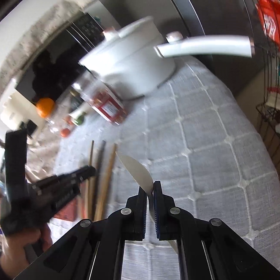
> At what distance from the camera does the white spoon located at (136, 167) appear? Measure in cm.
13.5 cm
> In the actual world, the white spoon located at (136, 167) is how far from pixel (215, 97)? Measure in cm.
20.5 cm
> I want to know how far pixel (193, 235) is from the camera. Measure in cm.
5.1 cm
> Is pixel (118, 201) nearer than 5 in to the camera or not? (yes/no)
No
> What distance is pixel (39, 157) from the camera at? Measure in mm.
615 mm
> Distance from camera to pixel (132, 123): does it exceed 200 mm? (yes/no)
Yes
